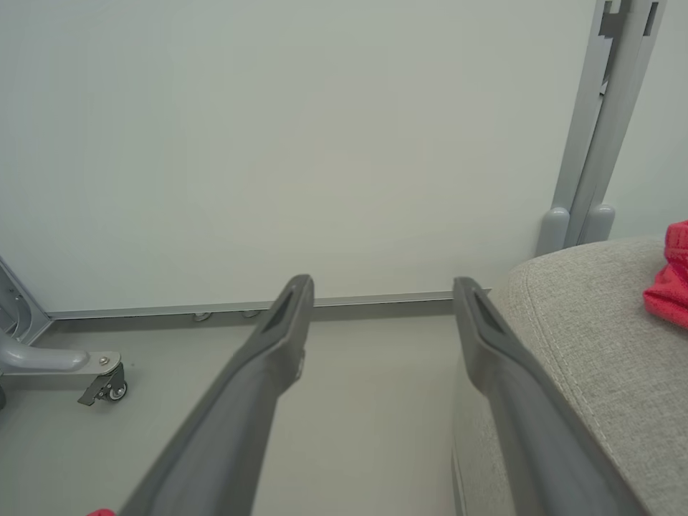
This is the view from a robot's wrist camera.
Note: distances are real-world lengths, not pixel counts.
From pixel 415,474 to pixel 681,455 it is 37.6 centimeters.
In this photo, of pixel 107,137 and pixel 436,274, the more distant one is pixel 436,274.
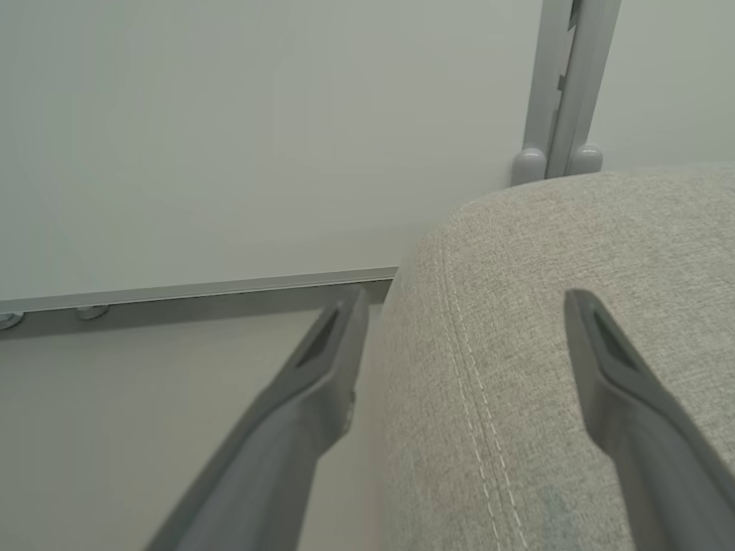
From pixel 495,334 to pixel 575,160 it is 41.8 centimeters.
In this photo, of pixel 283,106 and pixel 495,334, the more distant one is pixel 283,106.
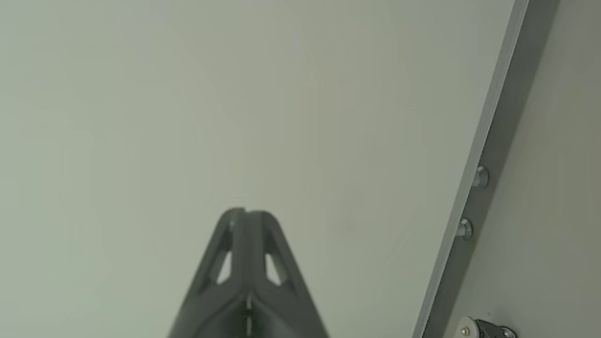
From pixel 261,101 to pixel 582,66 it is 40.8 centimeters.
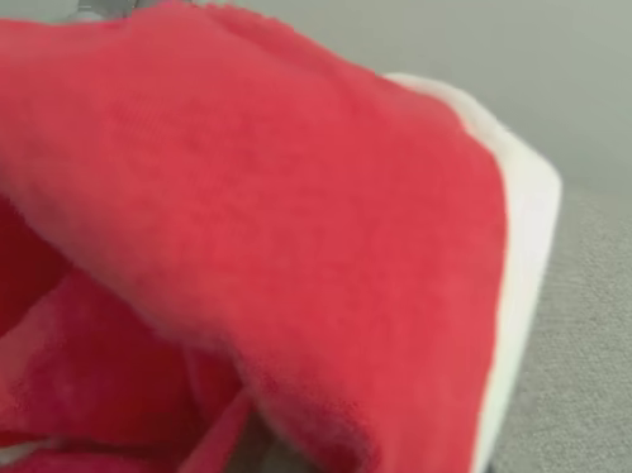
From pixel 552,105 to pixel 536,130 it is 3.6 centimeters.
